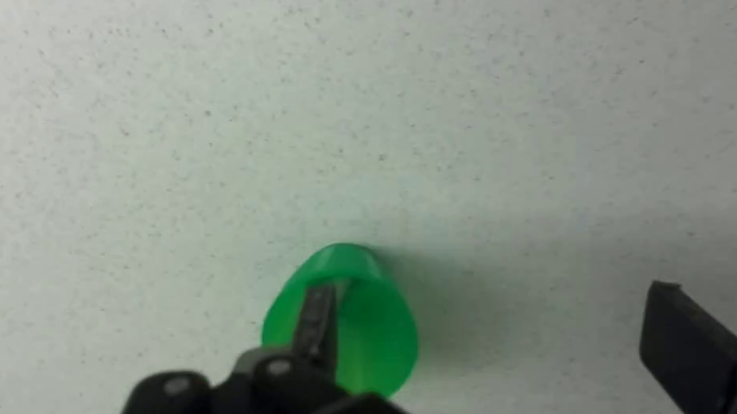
Question: Estimate how far from the lens the spot at pixel (332, 111) is. Use mm. Reply in plain English.
Answer: The spot at pixel (332, 111) has a depth from the camera of 335 millimetres.

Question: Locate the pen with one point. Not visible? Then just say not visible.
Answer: not visible

Question: Tell me the distance between the camera and the cup. Use mm. Reply in plain English. Not visible? Then just say not visible.
Answer: The depth of the cup is 287 millimetres.

